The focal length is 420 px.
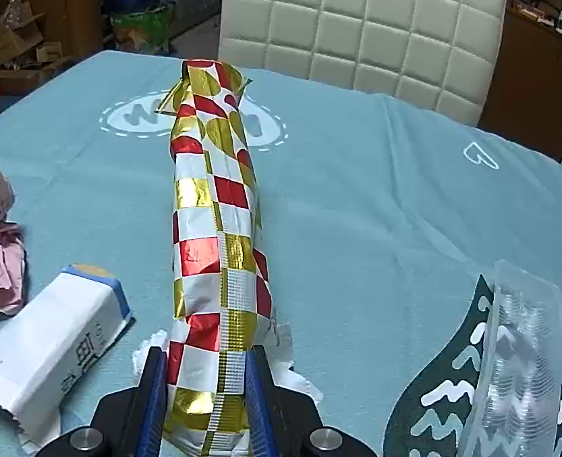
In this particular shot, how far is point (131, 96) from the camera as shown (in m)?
0.389

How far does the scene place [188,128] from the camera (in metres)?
0.160

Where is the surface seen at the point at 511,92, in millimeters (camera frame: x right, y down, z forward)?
(1068, -623, 1615)

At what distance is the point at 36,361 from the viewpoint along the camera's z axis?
0.451 ft

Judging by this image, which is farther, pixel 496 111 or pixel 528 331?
pixel 496 111

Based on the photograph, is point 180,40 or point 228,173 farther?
point 180,40

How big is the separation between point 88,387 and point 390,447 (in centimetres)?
14.1

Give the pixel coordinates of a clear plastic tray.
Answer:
[518, 377]

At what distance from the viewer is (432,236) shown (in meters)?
0.286

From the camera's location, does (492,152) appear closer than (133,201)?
No

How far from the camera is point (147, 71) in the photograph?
0.447 metres

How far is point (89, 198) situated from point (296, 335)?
16.5 cm

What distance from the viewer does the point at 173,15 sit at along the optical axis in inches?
105.86

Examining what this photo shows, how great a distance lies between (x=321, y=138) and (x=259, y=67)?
0.264m

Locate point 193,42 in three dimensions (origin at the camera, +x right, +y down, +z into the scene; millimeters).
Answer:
(-616, -1443, 2947)

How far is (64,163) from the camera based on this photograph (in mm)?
288

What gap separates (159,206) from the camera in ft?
0.866

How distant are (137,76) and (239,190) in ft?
1.176
